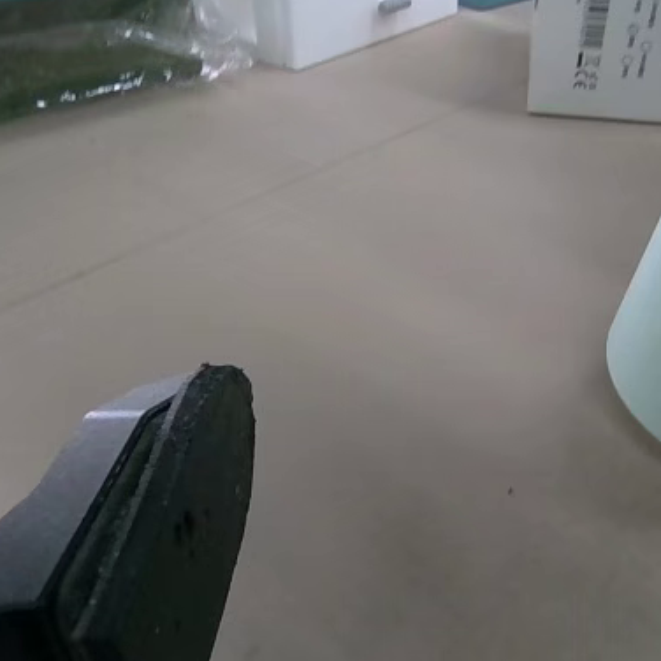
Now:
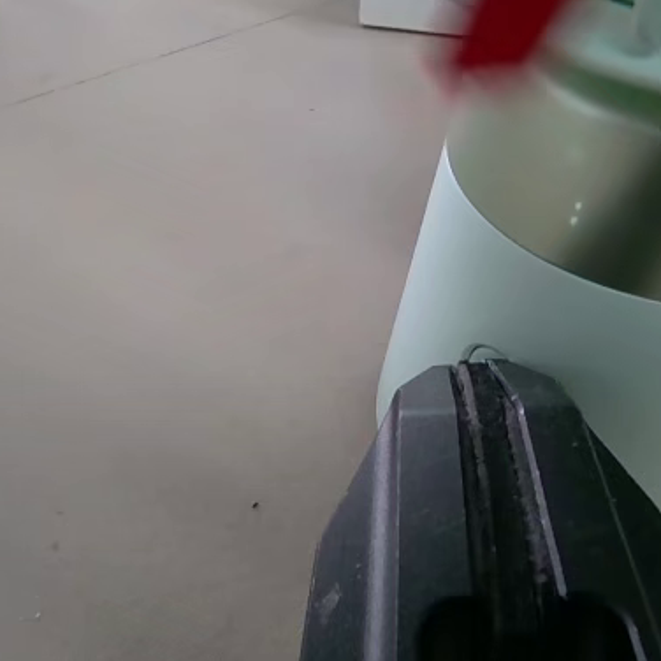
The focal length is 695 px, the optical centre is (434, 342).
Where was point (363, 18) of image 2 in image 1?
[530, 105]
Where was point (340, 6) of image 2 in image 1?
[509, 94]
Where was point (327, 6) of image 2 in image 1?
[497, 96]
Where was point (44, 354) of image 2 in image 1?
[344, 376]
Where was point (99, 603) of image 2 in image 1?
[420, 542]
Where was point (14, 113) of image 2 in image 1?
[277, 195]
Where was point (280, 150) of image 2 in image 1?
[481, 222]
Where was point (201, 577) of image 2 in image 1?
[484, 530]
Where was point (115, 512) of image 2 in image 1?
[417, 485]
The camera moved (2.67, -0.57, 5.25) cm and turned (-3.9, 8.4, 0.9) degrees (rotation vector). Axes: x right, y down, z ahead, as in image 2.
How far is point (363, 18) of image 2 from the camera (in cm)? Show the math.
Match in image 1: (530, 105)
Lens distortion: small
Corrected for the turn = (530, 105) rotated by (3.9, -8.4, -0.9) degrees = (424, 53)
Parallax in x = 424 - 363 = 61 px
Pixels from centre = 424 - 434 = -10 px
Depth = (focal length * move right - pixels from centre * move ahead) / parallax = (695 * 2.67 - (-10) * 5.25) / 61 = (1855.65 - (-52.5)) / 61 = 1908.15 / 61 = 31.3 cm
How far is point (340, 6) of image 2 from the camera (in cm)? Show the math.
Match in image 1: (509, 94)
Lens distortion: small
Corrected for the turn = (509, 94) rotated by (3.9, -8.4, -0.9) degrees = (403, 40)
Parallax in x = 403 - 340 = 63 px
Pixels from centre = 403 - 434 = -31 px
Depth = (focal length * move right - pixels from centre * move ahead) / parallax = (695 * 2.67 - (-31) * 5.25) / 63 = (1855.65 - (-162.75)) / 63 = 2018.4 / 63 = 32.0 cm
